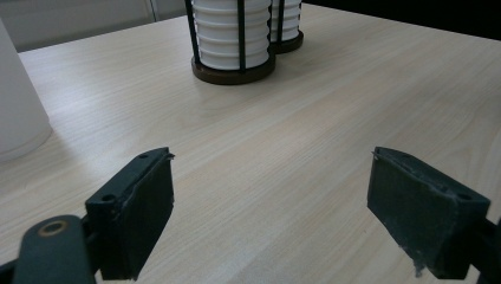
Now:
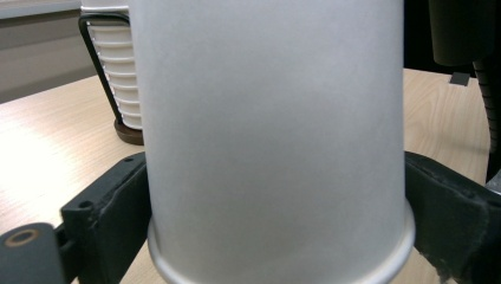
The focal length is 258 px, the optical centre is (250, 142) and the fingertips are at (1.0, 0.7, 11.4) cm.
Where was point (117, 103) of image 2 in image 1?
[198, 42]
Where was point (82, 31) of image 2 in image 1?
out of view
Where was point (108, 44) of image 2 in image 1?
out of view
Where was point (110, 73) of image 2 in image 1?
[198, 9]
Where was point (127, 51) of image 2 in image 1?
out of view
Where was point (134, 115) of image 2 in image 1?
[217, 54]
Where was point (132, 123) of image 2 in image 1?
[212, 63]
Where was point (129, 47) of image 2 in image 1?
out of view
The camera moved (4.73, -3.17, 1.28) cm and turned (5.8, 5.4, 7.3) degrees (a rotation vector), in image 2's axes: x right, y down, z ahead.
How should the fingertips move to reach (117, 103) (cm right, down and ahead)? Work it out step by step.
In image 1: (198, 42)
Lens distortion: small
Corrected for the turn = (198, 42) rotated by (-5.8, -5.4, -7.3) degrees = (164, 78)
Shift in x = 164 − 117 = 47 px
Pixels from centre = 164 − 250 = -86 px
Depth = (focal length × move right − pixels from centre × move ahead) ÷ shift = (258 × 4.73 − (-86) × 1.28) ÷ 47 = (1220.34 − (-110.08)) ÷ 47 = 1330.42 ÷ 47 = 28.3 cm
Right of the camera = (x − centre x) × depth ÷ focal length = (117 − 250) × 28.3 ÷ 258 = -14.6 cm
Down from the camera = (y − centre y) × depth ÷ focal length = (103 − 142) × 28.3 ÷ 258 = -4.3 cm
Offset = (right, down, depth) − fingertips = (-14.6, -4.3, 28.3) − (1.0, 0.7, 11.4) = (-15.6, -5.0, 16.9) cm
Between the fingers? no
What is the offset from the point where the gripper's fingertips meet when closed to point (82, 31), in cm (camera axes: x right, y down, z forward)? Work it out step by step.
In image 1: out of view, so can't triangulate
Depth ≈ 24.2 cm
Right of the camera ≈ -16.0 cm
Down from the camera ≈ -10.5 cm
Offset = (right, down, depth) − fingertips = (-16.0, -10.5, 24.2) − (1.0, 0.7, 11.4) = (-17.0, -11.2, 12.8) cm
Between the fingers? no
